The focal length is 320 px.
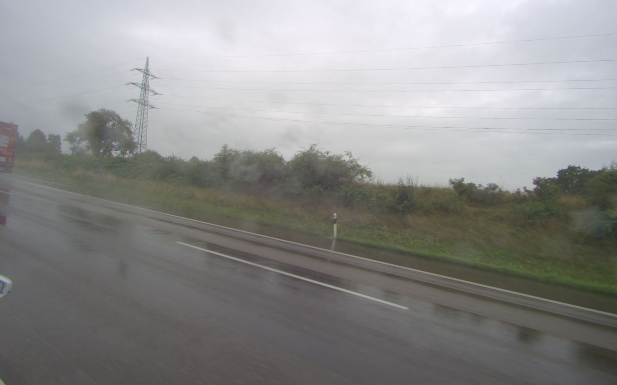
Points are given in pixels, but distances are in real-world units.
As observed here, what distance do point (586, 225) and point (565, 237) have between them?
149 cm

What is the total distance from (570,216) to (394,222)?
8.22 metres

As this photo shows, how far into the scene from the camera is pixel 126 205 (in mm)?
16621

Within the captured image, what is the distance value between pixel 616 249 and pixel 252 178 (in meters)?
22.2

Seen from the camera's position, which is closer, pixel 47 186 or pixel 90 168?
pixel 47 186

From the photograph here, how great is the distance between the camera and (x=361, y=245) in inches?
539

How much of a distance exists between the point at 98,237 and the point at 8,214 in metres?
22.5

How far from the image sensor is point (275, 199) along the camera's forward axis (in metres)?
22.5

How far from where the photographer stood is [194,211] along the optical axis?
64.3 feet

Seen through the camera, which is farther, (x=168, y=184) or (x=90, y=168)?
(x=90, y=168)

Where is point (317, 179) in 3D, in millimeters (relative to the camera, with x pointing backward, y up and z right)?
(-21948, 1452, 528)

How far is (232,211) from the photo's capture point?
60.0 feet

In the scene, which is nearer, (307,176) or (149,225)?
(149,225)

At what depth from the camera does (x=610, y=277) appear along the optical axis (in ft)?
37.8

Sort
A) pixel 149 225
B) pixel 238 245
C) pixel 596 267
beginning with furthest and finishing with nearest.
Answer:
pixel 596 267, pixel 149 225, pixel 238 245

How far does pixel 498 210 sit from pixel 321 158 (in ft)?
40.4

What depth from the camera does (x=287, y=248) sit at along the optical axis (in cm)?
957

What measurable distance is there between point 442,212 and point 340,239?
7046mm

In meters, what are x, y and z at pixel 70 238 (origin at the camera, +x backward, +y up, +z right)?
(-6.80, -0.77, -5.13)

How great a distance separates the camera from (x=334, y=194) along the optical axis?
19.8 m

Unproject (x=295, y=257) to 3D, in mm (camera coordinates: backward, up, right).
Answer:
(-8206, -1416, -378)

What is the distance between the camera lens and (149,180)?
101 feet

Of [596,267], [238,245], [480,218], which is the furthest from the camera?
[480,218]
